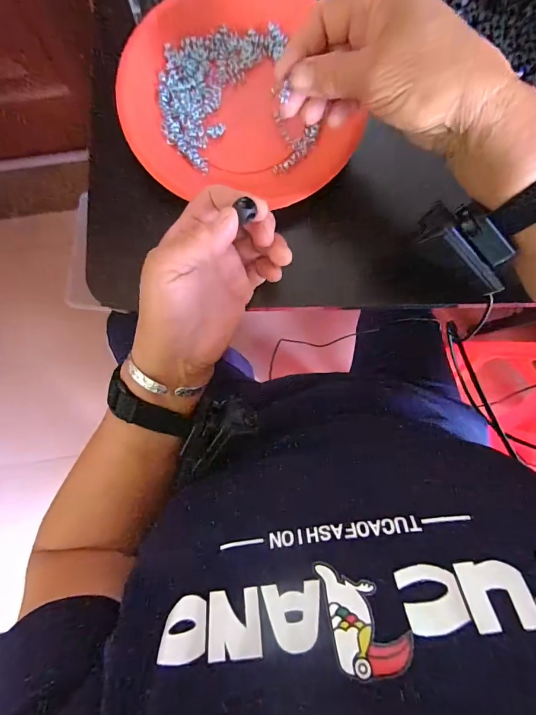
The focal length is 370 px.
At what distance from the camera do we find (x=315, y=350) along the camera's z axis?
1014 millimetres

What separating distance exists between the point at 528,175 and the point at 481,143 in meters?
0.031

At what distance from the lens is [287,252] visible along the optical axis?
24.6cm

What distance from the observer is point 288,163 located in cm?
30.4

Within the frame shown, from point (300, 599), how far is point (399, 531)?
0.194 ft

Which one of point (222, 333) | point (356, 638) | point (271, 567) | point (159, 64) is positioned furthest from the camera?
point (159, 64)

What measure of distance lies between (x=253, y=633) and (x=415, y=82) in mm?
285

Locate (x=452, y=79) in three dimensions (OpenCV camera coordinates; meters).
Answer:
(0.096, -0.146, 0.189)

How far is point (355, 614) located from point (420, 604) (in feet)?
0.094

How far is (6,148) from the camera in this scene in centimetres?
109.0

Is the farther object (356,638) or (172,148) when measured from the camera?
(172,148)

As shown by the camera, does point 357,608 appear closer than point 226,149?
Yes

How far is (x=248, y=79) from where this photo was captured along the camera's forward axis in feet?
0.999

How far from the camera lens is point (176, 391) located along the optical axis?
25.3cm

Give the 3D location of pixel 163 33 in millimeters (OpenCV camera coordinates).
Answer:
(-87, -269, 293)

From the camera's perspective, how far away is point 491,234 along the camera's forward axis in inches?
9.01

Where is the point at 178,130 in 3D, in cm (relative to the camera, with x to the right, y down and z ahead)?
(-7.6, -19.1, 29.8)

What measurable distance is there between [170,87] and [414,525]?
0.364 m

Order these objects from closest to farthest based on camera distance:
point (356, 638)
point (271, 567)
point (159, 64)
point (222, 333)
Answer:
point (356, 638) < point (271, 567) < point (222, 333) < point (159, 64)

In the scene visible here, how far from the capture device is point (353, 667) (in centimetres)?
15.6

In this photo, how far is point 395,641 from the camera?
6.30 inches

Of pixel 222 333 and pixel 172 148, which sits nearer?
pixel 222 333
